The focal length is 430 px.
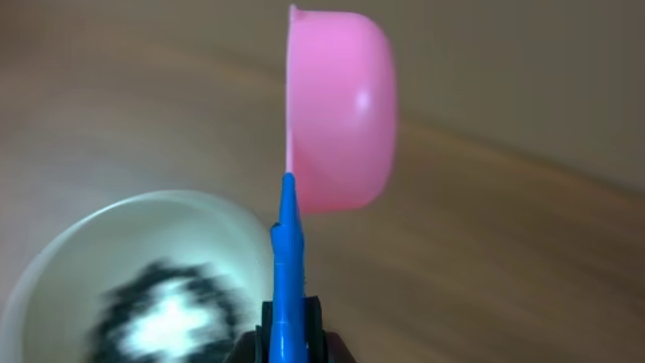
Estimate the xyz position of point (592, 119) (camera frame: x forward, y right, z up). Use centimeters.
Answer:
(40.8, 24.4, 5.6)

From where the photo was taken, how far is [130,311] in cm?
32.1

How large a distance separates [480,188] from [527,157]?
0.224 feet

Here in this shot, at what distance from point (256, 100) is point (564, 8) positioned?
322 millimetres

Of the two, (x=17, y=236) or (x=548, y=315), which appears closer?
(x=548, y=315)

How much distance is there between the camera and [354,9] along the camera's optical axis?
43.3 centimetres

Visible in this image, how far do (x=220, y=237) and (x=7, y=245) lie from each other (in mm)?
252

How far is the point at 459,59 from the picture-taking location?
16.64 inches

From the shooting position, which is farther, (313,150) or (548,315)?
(548,315)

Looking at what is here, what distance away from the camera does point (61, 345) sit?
0.287 metres

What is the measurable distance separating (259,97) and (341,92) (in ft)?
1.354

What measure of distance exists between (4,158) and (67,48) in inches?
8.07

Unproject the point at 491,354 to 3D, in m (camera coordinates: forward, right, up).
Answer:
(0.346, 0.133, -0.137)

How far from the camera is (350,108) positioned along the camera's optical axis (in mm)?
128

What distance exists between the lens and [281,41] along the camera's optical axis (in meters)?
0.506

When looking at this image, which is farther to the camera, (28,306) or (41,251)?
(41,251)

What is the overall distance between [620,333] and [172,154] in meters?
0.449

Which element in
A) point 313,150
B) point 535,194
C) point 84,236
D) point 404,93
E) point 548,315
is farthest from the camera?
point 404,93

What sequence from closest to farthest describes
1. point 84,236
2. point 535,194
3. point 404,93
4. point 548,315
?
1. point 84,236
2. point 548,315
3. point 535,194
4. point 404,93

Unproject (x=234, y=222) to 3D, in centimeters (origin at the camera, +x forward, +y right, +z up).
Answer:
(29.7, -6.2, -2.9)

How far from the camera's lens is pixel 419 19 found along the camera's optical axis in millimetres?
410

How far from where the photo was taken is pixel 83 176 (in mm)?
455

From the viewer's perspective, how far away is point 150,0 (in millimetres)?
552
